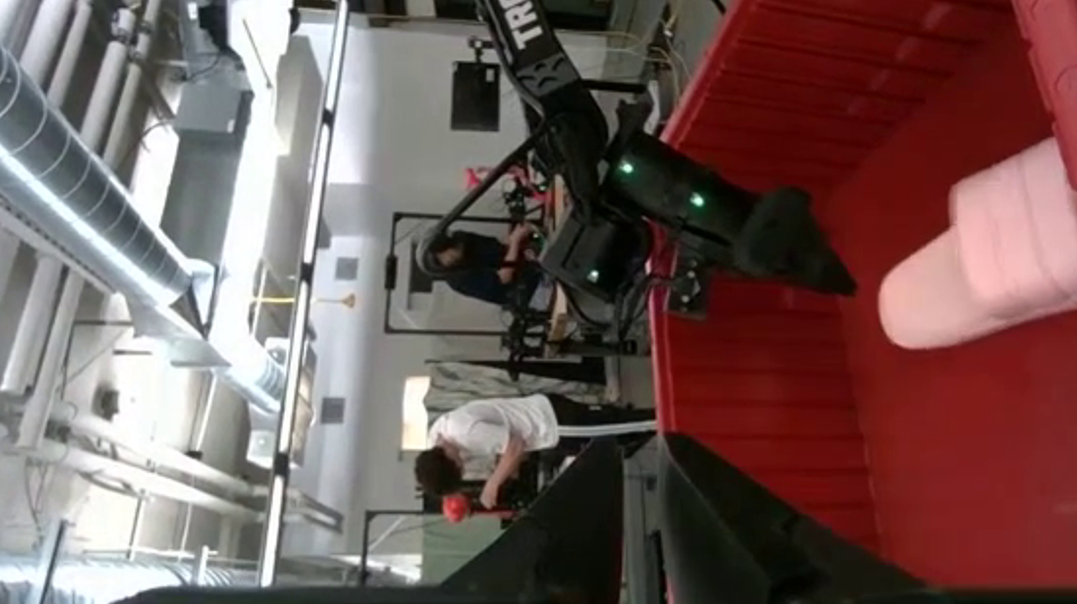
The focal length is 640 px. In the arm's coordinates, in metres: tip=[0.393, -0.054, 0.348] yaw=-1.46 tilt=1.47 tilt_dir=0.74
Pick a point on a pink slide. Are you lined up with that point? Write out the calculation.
Pink slide: at (1005, 271)
Spot straight below the gripper: right of the picture
Offset right in the picture ≈ -0.153 m
Offset up in the picture ≈ 0.218 m
Picture right, in the arm's axes = (cos(yaw), sin(yaw)) = (cos(-1.46), sin(-1.46)) = (0.111, -0.994)
Picture up, in the arm's axes = (-sin(yaw), cos(yaw)) = (0.994, 0.111)
Move = offset right * picture right + offset up * picture up = -0.153 * (0.111, -0.994) + 0.218 * (0.994, 0.111) = (0.200, 0.176) m
Target = tip + move = (0.393, -0.054) + (0.200, 0.176) = (0.593, 0.122) m
Distance to move = sqrt(0.200^2 + 0.176^2) = 0.266 m
Lined up (within 0.02 m)? 0.266 >= 0.02, so no
